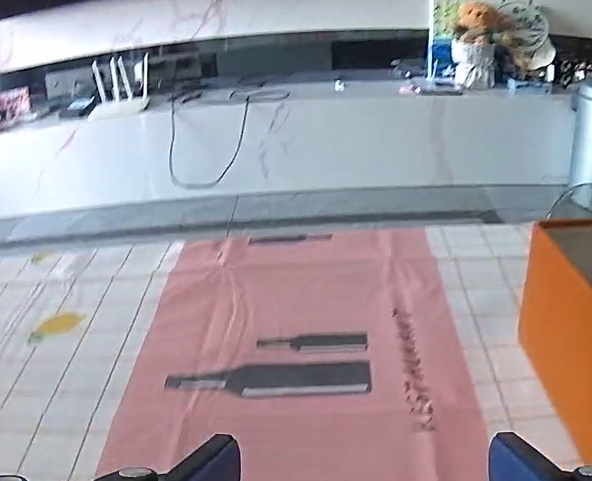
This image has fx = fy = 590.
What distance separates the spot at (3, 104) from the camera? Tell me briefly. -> About 2.06m from the camera.
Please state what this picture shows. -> The picture shows a pink cloth printed with dark bottle shapes lying on a surface with a grid pattern, with a cluttered marble-patterned ledge behind it.
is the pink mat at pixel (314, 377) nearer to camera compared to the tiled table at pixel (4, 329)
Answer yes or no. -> yes
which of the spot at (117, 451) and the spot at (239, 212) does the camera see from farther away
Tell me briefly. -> The spot at (239, 212), it's more distant.
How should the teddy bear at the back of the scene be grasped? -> Gently, around its soft body.
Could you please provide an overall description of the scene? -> In the foreground, a pink cloth with bottle designs and lettering lies across a light, grid-patterned surface, with part of an orange box at the right and the dark tips of a gripper at the bottom edge. Behind it, a white ledge with marble-like veining holds a white device with upright antennas, a teddy bear and assorted small items. A dark cable hangs in a loop over the front of the ledge.
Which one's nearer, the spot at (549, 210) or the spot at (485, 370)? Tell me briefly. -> That would be the spot at (485, 370).
